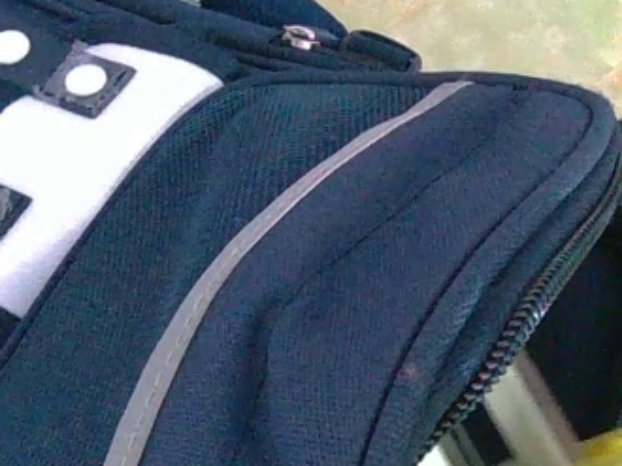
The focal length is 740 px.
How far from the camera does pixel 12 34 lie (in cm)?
26.2

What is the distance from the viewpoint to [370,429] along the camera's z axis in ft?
0.306

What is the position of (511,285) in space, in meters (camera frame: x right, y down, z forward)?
(0.031, 0.008, 0.113)

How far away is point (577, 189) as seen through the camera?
0.409 feet

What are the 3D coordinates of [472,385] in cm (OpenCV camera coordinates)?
(2.4, 2.3, 10.8)

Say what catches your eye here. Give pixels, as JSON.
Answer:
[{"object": "backpack", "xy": [206, 336]}]

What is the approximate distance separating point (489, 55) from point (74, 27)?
23.9cm

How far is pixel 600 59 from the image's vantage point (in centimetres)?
42.8

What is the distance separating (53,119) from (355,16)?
0.237 m

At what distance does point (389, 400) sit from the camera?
9.5cm

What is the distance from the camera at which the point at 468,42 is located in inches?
16.86

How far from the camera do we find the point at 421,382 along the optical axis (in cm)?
9.7

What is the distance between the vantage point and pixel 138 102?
239 mm

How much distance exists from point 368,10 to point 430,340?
36.3 cm
